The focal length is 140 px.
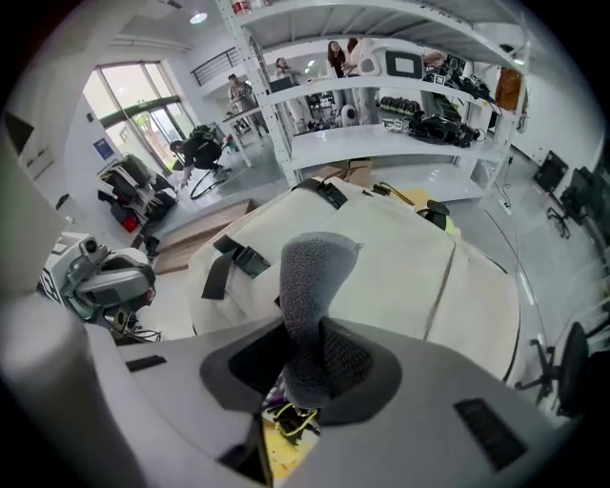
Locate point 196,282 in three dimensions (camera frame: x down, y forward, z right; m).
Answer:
(0.050, 0.171, -0.149)

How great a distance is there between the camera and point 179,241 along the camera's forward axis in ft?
5.146

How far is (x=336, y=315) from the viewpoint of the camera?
131 millimetres

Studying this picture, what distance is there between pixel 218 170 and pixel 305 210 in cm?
307.9

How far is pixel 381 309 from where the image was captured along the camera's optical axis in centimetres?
13.1

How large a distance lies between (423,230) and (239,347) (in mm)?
226

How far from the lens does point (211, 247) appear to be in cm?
20.5

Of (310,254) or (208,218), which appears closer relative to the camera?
(310,254)

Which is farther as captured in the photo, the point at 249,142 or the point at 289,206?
the point at 249,142

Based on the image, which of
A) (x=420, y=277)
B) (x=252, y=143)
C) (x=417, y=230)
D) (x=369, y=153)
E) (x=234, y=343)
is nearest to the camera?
(x=234, y=343)

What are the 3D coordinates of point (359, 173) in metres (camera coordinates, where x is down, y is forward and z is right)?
(-0.509, 0.903, 0.390)

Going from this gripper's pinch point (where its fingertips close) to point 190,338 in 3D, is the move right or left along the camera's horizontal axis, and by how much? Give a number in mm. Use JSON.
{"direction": "left", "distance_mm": 54}

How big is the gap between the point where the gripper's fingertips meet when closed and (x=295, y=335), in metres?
0.016

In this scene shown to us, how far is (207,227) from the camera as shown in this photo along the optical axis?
1.504m

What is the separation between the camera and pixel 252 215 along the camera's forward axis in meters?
0.267

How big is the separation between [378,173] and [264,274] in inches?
61.56

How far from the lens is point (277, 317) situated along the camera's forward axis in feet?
0.320

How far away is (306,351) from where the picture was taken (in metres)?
0.095

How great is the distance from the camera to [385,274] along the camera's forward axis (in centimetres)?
14.6

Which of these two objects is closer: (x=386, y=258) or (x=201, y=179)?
(x=386, y=258)

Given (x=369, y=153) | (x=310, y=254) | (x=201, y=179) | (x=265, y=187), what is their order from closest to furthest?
(x=310, y=254), (x=369, y=153), (x=265, y=187), (x=201, y=179)

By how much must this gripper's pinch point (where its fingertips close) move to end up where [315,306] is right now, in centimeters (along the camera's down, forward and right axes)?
(-1.2, -1.1, 1.5)

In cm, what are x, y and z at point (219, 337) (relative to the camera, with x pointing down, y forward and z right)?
(4.9, 6.4, -4.5)

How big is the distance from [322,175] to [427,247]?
1268 mm

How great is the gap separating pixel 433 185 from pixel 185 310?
2.765 metres

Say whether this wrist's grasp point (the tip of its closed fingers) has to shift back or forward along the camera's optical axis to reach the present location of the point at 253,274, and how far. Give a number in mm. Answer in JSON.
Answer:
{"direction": "forward", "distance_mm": 67}

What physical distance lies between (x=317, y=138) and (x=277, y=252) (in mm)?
1119
